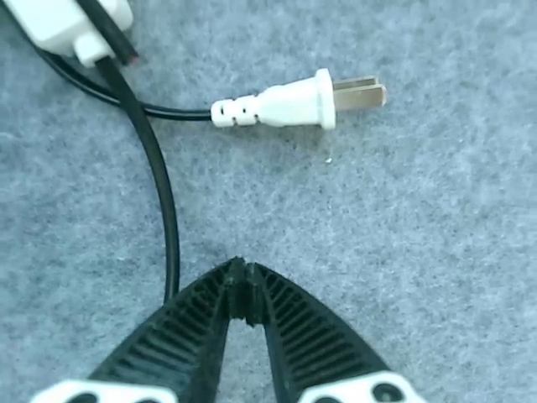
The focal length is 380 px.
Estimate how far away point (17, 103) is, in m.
0.134
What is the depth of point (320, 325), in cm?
9.5
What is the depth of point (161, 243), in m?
0.141
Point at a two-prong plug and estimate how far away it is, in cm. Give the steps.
Location: (298, 102)
Edges: (242, 97), (385, 100)
Size in the image = sqrt((385 - 242)^2 + (100 - 97)^2) = 143 px
True size ≈ 4.6 cm
Distance = focal length * true size / size in the image = 380 * 4.6 / 143 = 12.2 cm
